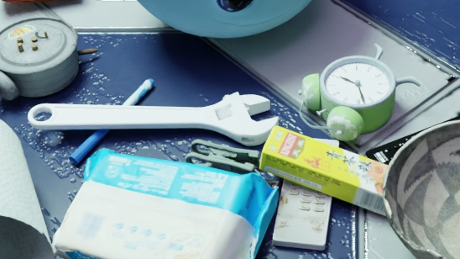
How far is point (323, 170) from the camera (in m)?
0.742
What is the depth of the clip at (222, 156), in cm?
80.1
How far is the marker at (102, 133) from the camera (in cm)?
85.8
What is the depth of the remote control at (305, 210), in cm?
77.2
